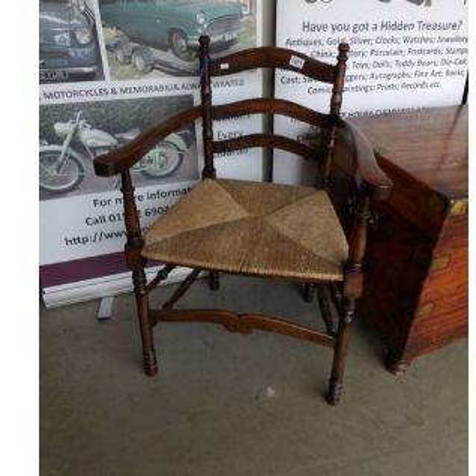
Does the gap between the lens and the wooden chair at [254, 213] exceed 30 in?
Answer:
yes
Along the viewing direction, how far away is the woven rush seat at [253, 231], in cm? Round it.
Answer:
Estimated at 142 cm.
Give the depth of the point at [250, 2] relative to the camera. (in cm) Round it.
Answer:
162 cm from the camera.
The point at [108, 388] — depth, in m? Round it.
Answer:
1.58 m from the camera.
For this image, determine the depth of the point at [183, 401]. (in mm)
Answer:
Close to 1550 mm.
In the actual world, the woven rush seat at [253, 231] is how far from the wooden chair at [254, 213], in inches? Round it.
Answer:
My estimate is 4 in.
